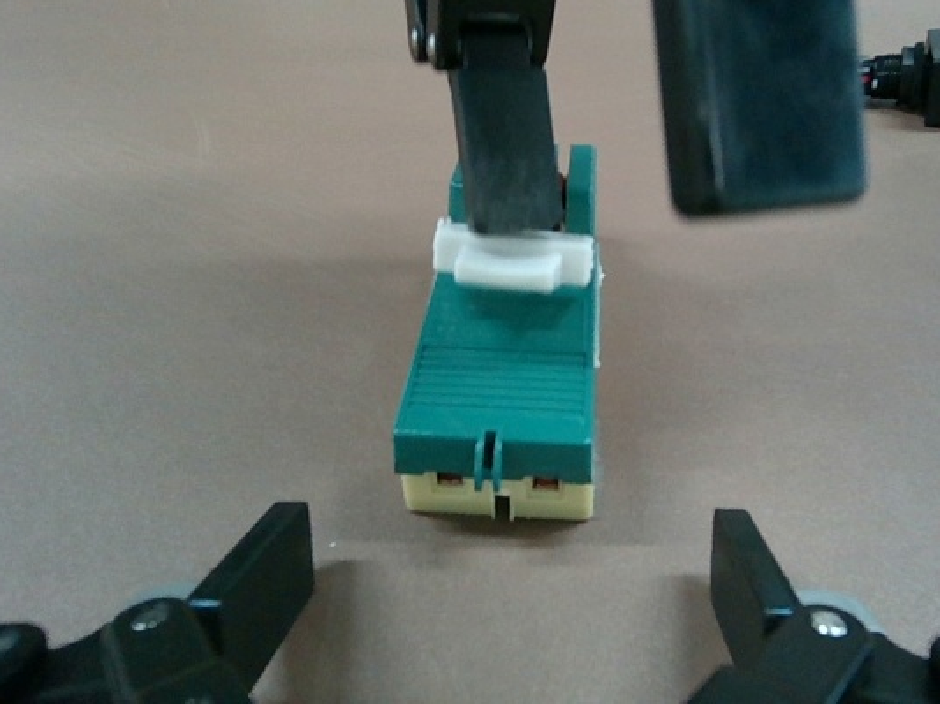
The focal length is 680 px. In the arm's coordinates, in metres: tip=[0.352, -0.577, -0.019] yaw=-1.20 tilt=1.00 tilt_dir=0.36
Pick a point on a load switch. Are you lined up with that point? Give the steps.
Load switch: at (504, 370)
Spot straight below the gripper: (510, 547)
Offset right in the picture ≈ -0.001 m
Offset up in the picture ≈ 0.021 m
Picture right, in the arm's axes = (cos(yaw), sin(yaw)) = (cos(-1.20), sin(-1.20)) = (0.362, -0.932)
Picture up, in the arm's axes = (-sin(yaw), cos(yaw)) = (0.932, 0.362)
Move = offset right · picture right + offset up · picture up = -0.001 · (0.362, -0.932) + 0.021 · (0.932, 0.362) = (0.019, 0.009) m
New position = tip + move = (0.352, -0.577) + (0.019, 0.009) = (0.371, -0.568) m
Length of the move = √(0.019² + 0.009²) = 0.021 m
Lined up (within 0.02 m)? 0.021 ≥ 0.02, so no
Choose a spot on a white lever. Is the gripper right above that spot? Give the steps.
White lever: at (514, 261)
Spot straight below the gripper: (510, 547)
Offset right in the picture ≈ 0.001 m
Offset up in the picture ≈ 0.038 m
Picture right, in the arm's axes = (cos(yaw), sin(yaw)) = (cos(-1.20), sin(-1.20)) = (0.362, -0.932)
Picture up, in the arm's axes = (-sin(yaw), cos(yaw)) = (0.932, 0.362)
Move = offset right · picture right + offset up · picture up = 0.001 · (0.362, -0.932) + 0.038 · (0.932, 0.362) = (0.036, 0.013) m
New position = tip + move = (0.352, -0.577) + (0.036, 0.013) = (0.388, -0.564) m
Length of the move = √(0.036² + 0.013²) = 0.038 m
Lined up (within 0.02 m)? 0.038 ≥ 0.02, so no
